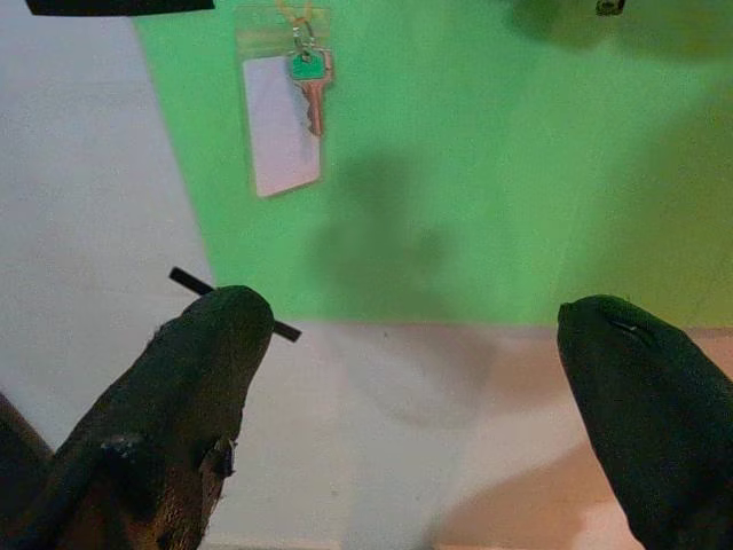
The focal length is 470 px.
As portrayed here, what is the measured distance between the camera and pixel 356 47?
277 millimetres

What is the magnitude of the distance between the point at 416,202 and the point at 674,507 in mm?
290

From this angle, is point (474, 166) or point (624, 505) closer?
point (624, 505)

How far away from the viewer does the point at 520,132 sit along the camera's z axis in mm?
304

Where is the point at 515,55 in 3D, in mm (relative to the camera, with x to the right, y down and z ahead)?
(87, -132, 276)

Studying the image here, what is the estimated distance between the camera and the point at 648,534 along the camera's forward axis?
0.069m

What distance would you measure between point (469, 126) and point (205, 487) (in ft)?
0.926

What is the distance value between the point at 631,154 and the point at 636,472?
0.295 meters

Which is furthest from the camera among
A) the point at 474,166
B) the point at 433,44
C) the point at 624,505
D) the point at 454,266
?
the point at 454,266

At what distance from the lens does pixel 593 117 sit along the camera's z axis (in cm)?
29.5

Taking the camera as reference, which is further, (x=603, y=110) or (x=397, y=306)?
(x=397, y=306)

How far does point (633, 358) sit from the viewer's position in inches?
2.98

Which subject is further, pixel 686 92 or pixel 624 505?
pixel 686 92

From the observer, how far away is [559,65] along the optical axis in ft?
0.909

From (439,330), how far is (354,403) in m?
0.145

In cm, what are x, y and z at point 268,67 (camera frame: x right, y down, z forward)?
(-5.7, -11.7, 25.7)

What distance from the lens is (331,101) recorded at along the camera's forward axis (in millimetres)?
297

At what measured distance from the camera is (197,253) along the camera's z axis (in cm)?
38.3

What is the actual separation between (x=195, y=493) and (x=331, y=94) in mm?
270

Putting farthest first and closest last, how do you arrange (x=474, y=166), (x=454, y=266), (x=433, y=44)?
(x=454, y=266) → (x=474, y=166) → (x=433, y=44)

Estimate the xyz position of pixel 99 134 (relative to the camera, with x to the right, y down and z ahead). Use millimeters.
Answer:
(-189, -99, 320)

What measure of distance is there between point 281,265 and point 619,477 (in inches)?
13.01

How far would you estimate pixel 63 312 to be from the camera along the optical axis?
435 mm
